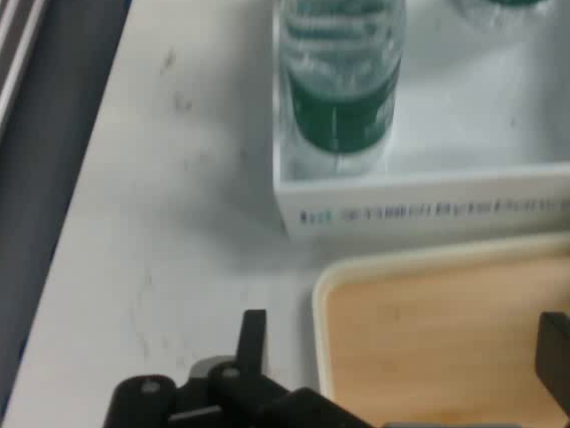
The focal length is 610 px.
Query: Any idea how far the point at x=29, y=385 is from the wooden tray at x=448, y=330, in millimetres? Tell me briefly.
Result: roughly 256 mm
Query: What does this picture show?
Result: A blurry view from above of a pale surface with a white box holding clear bottles with green labels, a tan tray with a cream rim, and black gripper parts at the bottom and right edges.
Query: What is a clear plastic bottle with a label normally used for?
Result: Holding drinks such as water
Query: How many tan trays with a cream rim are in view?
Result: There is one tan tray with a cream rim.
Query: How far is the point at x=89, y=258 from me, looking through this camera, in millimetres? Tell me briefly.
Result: Close to 403 mm.
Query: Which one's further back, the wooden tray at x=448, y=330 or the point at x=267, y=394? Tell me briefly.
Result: The wooden tray at x=448, y=330 is deeper.
